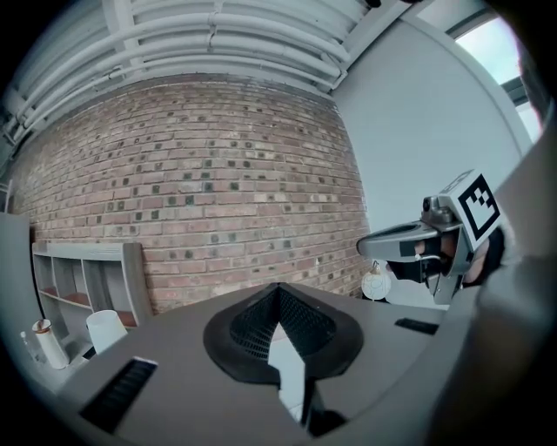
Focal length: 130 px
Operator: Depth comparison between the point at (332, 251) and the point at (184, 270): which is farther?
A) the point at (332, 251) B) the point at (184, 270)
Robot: A
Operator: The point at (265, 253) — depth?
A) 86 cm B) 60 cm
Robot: B
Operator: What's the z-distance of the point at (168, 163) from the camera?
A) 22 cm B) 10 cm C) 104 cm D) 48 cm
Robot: D
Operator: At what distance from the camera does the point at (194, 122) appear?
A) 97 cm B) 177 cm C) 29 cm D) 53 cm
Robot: D
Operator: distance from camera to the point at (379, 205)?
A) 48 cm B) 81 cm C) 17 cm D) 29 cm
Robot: B
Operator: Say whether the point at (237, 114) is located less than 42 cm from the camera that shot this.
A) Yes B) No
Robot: B
